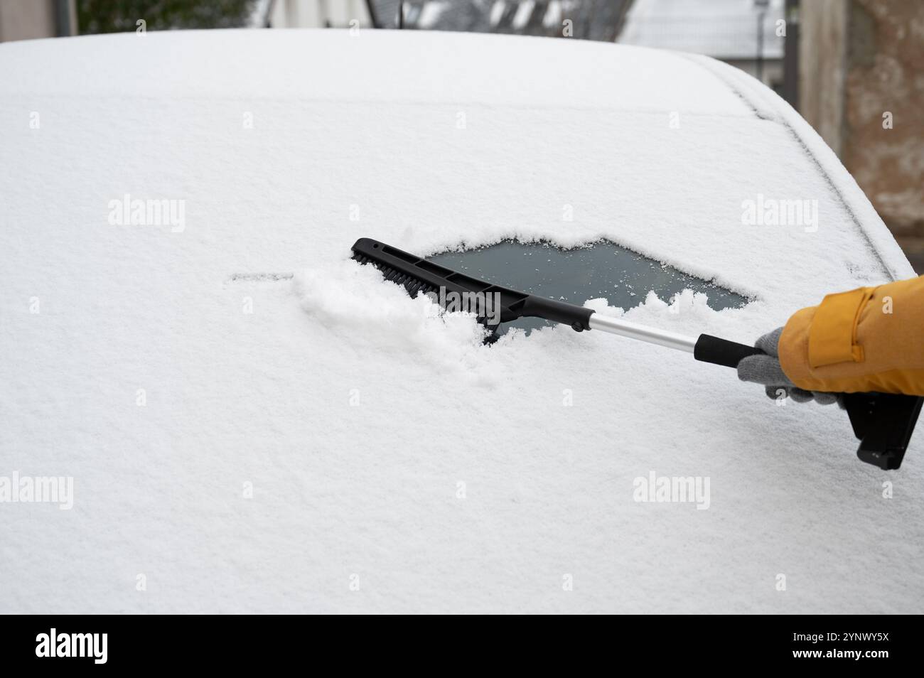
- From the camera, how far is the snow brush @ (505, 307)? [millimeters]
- It's about 1414 mm away.
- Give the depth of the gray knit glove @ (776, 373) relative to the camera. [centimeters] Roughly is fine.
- Depth: 132 cm.
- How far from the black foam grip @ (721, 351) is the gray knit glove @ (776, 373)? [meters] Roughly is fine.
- Roughly 0.06 m.
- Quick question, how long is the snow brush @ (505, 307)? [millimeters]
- Around 595 mm long.
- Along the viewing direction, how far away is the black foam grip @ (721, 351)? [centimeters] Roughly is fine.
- Roughly 135 cm from the viewpoint.
